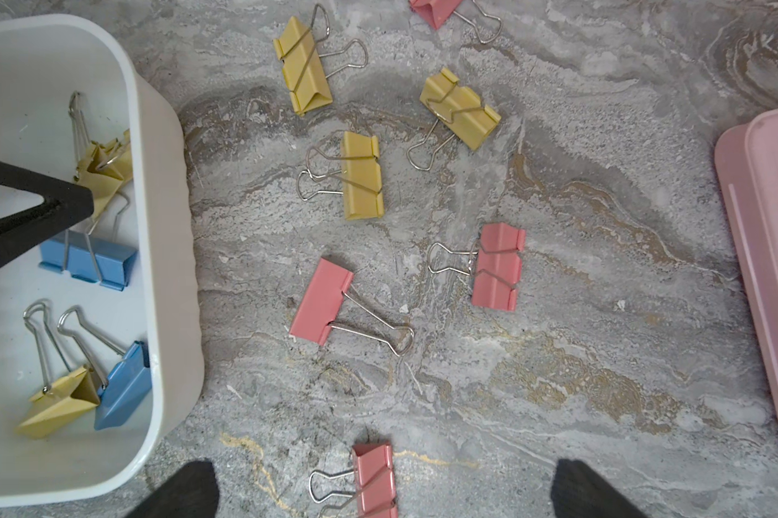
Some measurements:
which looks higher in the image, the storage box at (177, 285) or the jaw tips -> The storage box at (177, 285).
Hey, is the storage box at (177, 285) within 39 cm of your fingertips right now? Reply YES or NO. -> YES.
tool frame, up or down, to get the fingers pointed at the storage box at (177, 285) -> Down.
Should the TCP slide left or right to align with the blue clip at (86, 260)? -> Left.
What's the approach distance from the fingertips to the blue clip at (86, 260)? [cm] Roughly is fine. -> Approx. 16 cm.
